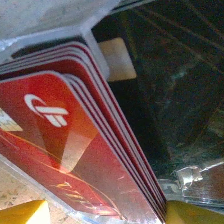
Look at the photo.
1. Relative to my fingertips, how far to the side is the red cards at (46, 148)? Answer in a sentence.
The left-right offset of the red cards at (46, 148) with respect to the end effector is 1.7 centimetres to the left.
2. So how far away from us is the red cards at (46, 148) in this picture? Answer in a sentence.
Along the camera's viewing axis, the red cards at (46, 148) is 6.1 centimetres out.
